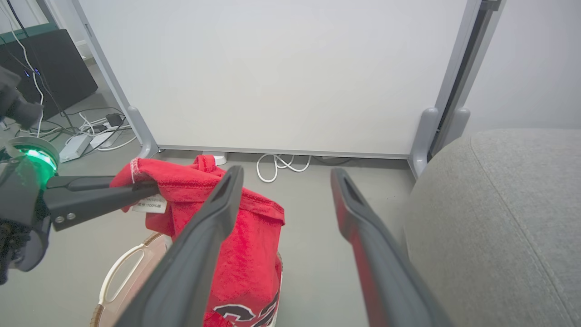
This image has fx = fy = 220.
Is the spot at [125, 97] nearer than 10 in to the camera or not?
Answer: no
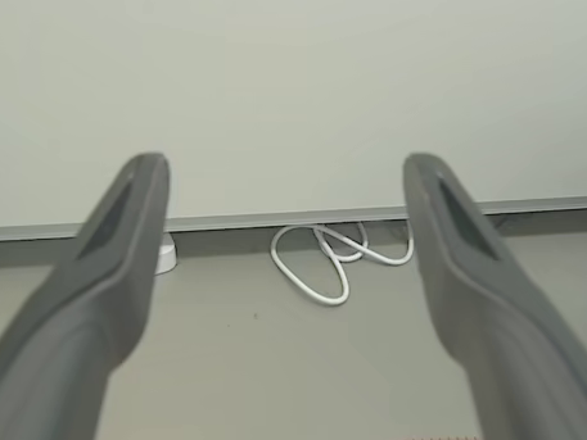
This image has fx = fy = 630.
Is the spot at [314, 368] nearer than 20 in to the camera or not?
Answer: no
